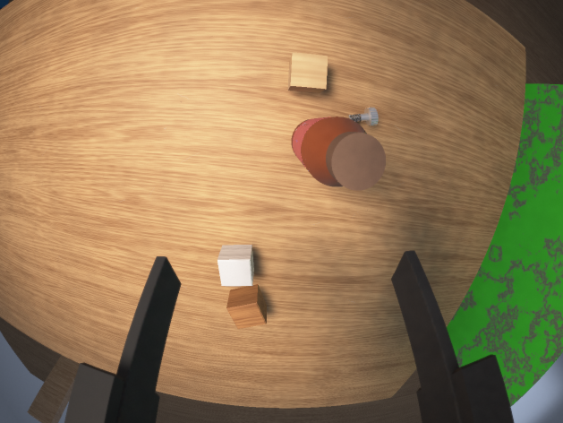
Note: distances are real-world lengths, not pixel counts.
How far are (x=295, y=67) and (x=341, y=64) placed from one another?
6.1 cm

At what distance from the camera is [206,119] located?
0.739ft

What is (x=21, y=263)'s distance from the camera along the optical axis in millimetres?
276

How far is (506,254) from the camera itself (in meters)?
0.386

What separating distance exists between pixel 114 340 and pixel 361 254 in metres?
0.459

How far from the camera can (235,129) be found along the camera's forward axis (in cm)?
23.1

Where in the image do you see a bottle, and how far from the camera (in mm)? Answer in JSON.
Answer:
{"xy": [343, 155], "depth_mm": 116}

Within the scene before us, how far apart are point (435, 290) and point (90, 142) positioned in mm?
529

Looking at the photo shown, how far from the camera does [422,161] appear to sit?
250 mm

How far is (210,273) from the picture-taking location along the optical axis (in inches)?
11.34

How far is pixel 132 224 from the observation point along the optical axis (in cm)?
26.0

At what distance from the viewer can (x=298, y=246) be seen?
0.280 metres

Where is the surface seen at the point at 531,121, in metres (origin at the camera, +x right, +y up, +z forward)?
(0.557, 0.200, 0.311)

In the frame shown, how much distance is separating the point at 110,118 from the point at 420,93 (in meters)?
0.350

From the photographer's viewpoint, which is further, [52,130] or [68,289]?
[68,289]

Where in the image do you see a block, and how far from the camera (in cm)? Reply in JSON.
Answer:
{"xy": [247, 306], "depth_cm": 26.2}

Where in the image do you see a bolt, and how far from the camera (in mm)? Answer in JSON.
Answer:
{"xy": [367, 116], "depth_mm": 219}

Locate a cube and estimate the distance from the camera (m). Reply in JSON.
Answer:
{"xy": [236, 265], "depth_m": 0.245}

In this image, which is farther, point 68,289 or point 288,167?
point 68,289

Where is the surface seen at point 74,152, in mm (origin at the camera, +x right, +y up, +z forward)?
(-259, 74, 223)
